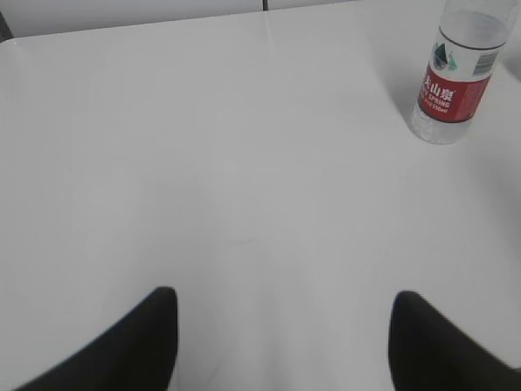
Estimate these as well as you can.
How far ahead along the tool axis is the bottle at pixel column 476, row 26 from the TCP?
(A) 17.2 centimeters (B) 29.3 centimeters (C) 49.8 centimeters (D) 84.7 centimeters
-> B
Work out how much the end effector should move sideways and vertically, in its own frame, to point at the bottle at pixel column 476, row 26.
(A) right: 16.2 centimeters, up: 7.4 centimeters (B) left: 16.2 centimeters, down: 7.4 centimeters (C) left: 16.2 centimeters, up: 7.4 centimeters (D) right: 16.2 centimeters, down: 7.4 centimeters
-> A
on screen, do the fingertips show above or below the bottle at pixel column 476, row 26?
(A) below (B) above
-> A
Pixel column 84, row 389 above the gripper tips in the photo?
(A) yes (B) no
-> B
